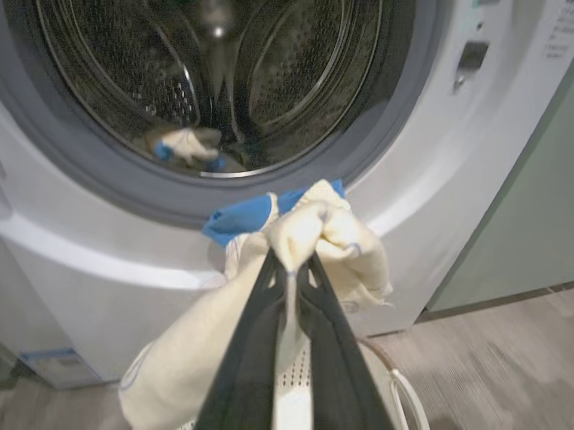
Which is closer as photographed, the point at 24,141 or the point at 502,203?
the point at 24,141

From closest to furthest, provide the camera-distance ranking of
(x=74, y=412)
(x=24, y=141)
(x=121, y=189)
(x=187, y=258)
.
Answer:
(x=24, y=141), (x=121, y=189), (x=187, y=258), (x=74, y=412)

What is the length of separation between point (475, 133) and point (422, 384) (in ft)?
1.431

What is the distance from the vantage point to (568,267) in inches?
20.55

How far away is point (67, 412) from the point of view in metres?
0.459

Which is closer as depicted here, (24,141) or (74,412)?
(24,141)

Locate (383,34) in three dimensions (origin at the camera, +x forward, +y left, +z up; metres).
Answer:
(0.246, -0.084, 0.157)

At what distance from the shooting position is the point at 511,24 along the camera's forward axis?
0.218 metres

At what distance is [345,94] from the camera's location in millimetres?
308

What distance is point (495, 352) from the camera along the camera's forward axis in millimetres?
547

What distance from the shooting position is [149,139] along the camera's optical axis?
322mm

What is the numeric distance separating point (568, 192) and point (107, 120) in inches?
22.08

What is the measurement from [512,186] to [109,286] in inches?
18.30

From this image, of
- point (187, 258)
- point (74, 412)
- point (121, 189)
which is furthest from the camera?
point (74, 412)

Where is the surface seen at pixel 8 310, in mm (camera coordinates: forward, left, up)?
(313, 306, -105)

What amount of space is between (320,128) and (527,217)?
30.4 centimetres

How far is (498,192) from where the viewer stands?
0.339 meters

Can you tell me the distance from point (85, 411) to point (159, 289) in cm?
32.1

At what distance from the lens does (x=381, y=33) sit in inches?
9.71

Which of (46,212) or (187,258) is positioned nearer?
(46,212)

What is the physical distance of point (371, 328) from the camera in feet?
1.667

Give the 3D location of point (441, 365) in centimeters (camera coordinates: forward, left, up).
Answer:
(52.1, -27.9, -27.4)

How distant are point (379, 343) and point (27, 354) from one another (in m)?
0.548
